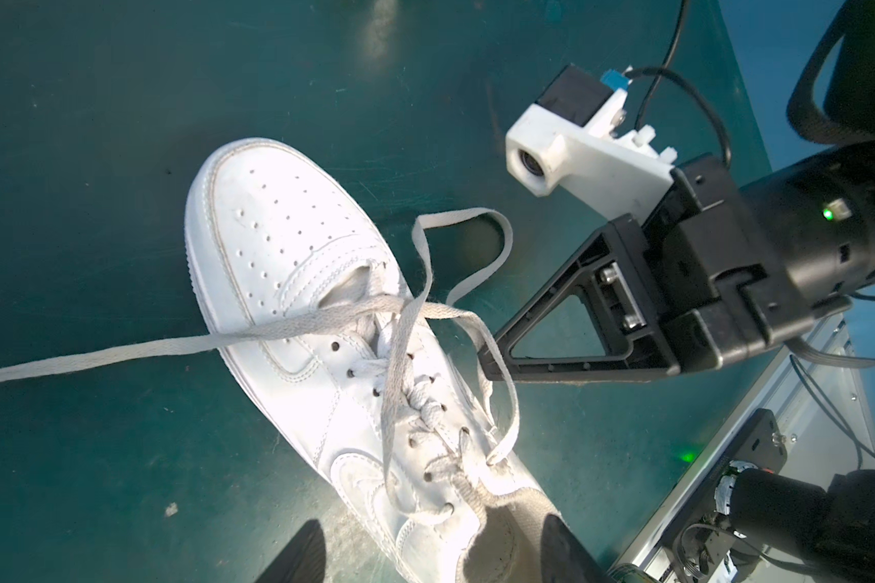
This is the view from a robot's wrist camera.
1. What lateral and vertical jog brings the TCP onto the line toward the white sneaker near (286,248)?
[1] 2.4 inches right, 2.1 inches up
[2] 2.4 inches right, 2.1 inches down
[3] 2.4 inches left, 2.1 inches down
[4] 2.4 inches left, 2.1 inches up
4
2. if the hand moves 2 inches straight ahead, does it still fall short of the white sneaker near (286,248)
[1] Yes
[2] No
1
